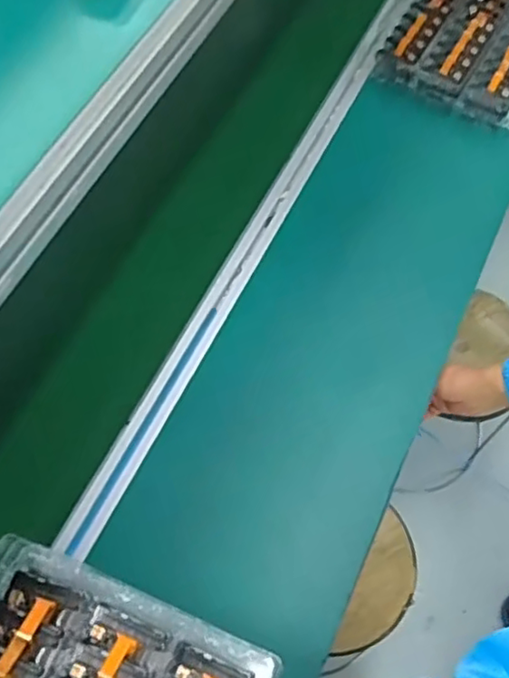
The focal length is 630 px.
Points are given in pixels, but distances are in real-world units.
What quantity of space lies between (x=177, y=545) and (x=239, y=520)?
83 mm

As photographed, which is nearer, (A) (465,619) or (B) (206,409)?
(B) (206,409)

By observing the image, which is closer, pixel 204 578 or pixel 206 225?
pixel 204 578

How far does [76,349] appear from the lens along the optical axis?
2.781 feet

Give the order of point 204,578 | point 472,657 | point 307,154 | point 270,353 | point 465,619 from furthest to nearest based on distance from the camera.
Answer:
1. point 465,619
2. point 307,154
3. point 270,353
4. point 204,578
5. point 472,657

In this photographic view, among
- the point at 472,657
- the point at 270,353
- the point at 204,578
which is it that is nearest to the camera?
the point at 472,657

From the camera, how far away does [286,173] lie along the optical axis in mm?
1023

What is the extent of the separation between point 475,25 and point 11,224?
95.5cm

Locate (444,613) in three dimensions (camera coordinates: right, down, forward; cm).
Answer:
(46.2, 66.8, 146.6)

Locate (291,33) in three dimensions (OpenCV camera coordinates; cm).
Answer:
(6.8, -55.1, 119.0)

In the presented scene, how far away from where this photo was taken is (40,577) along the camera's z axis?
0.580m

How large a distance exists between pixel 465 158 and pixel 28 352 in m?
0.750

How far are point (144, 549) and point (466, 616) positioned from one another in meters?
1.021

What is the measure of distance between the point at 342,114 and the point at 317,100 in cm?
7.6

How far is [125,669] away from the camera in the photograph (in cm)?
54.0

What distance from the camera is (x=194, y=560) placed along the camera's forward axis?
2.519 feet

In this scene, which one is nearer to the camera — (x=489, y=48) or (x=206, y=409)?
(x=206, y=409)

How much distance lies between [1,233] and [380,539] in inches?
32.45

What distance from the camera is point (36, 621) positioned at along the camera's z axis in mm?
552

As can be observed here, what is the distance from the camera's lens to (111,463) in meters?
0.813

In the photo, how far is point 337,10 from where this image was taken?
1.206 meters

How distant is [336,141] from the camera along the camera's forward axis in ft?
3.433

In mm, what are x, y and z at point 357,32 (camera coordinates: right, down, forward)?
(186, -548, 1170)
